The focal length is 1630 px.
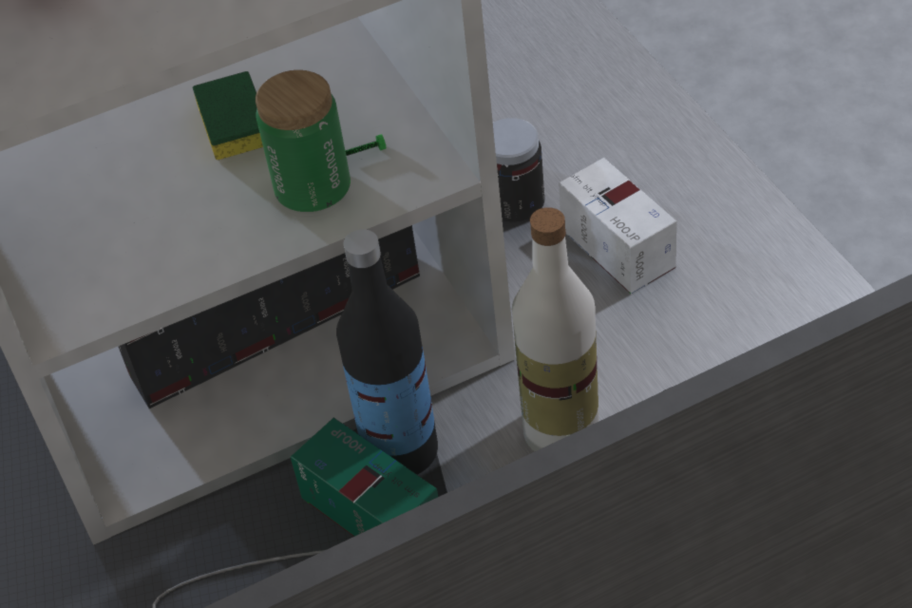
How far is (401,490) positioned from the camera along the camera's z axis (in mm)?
1504

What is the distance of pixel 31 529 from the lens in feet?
5.25

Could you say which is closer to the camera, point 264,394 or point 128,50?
point 128,50

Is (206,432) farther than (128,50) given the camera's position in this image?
Yes

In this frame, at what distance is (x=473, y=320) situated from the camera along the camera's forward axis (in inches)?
67.08

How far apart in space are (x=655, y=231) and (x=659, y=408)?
2.102 feet

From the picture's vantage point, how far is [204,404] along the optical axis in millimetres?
1662

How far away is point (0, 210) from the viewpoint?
4.974 feet

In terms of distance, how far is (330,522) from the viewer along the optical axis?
157.3cm

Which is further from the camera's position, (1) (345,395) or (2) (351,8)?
(1) (345,395)

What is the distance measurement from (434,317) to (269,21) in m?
0.52

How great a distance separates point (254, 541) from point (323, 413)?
0.499 ft

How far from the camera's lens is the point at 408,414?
5.019 feet

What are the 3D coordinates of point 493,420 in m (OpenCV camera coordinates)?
(0.038, 0.117, 1.640)

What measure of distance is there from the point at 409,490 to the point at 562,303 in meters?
0.23

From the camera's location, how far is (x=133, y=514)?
1.58 m

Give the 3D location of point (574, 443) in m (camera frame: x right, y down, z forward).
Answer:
(0.077, 0.091, 1.058)
